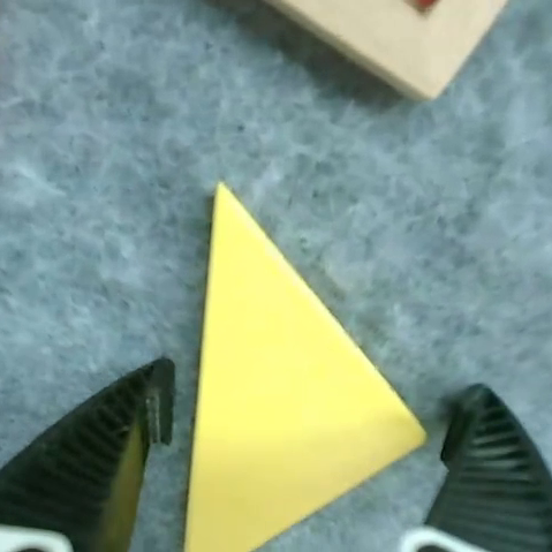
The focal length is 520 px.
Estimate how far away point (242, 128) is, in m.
0.099
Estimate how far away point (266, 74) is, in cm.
9.6
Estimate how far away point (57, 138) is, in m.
0.101
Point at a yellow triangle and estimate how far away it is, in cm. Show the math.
Pixel: (300, 420)
Edges: (201, 368), (388, 385)
Size in pixels = √((388 - 201)² + (385 - 368)²) = 188 px
Actual size ≈ 3.9 cm
Depth = focal length · actual size / size in pixels = 520 · 3.9 / 188 = 10.8 cm
